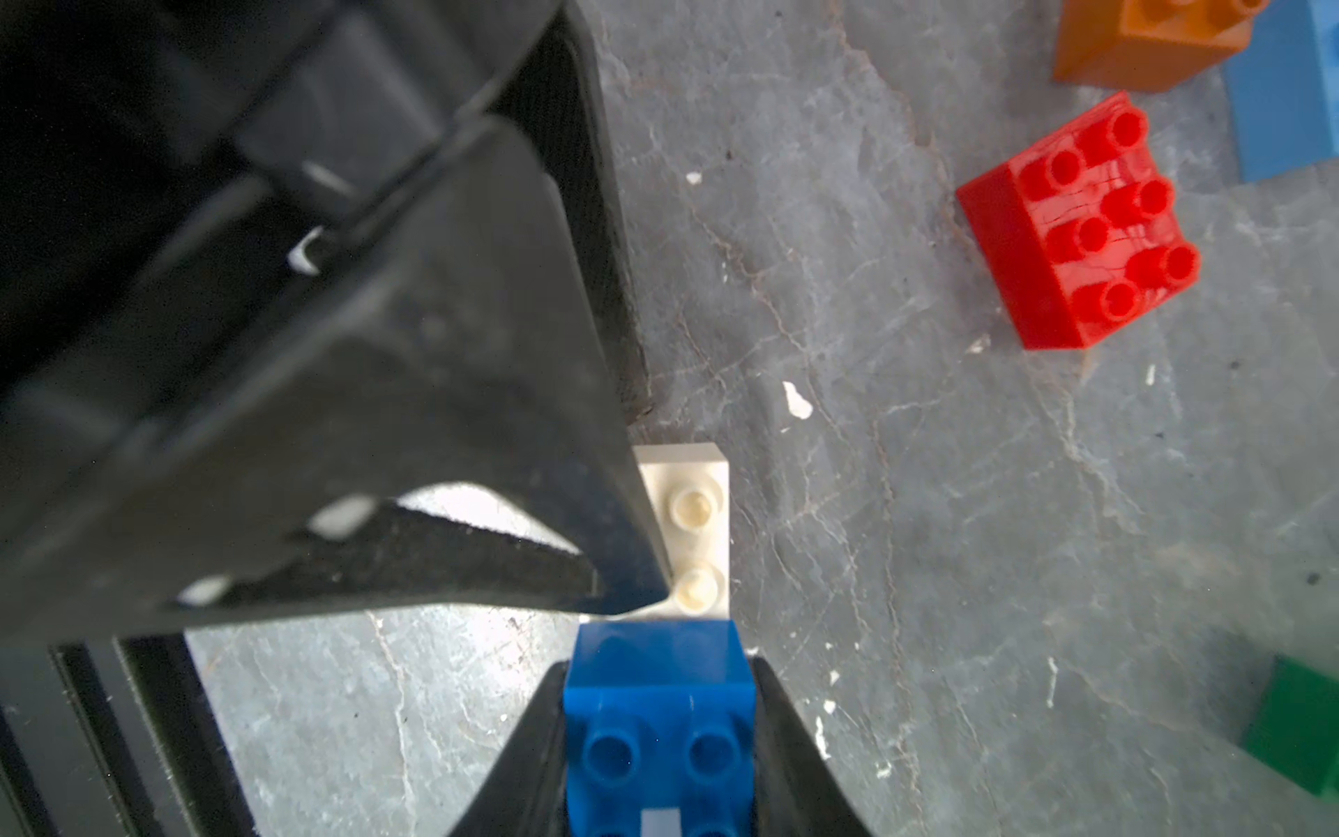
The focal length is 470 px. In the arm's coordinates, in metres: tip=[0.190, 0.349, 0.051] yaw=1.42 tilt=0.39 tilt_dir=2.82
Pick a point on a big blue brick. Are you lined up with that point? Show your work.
Big blue brick: at (657, 692)
Going straight down, the gripper lands at: (659, 685)
Error right in the picture ≈ -0.002 m
Error up in the picture ≈ 0.010 m
Picture right, in the arm's axes = (cos(yaw), sin(yaw)) = (cos(1.42), sin(1.42)) = (0.150, 0.989)
Picture up, in the arm's axes = (-sin(yaw), cos(yaw)) = (-0.989, 0.150)
Move = error right × picture right + error up × picture up = -0.002 × (0.150, 0.989) + 0.010 × (-0.989, 0.150) = (-0.010, 0.000) m
Target = tip + move = (0.190, 0.349) + (-0.010, 0.000) = (0.180, 0.349) m
Distance to move = √((-0.010)² + 0.000²) = 0.010 m
Lined up (within 0.02 m)? 0.010 < 0.02, so yes
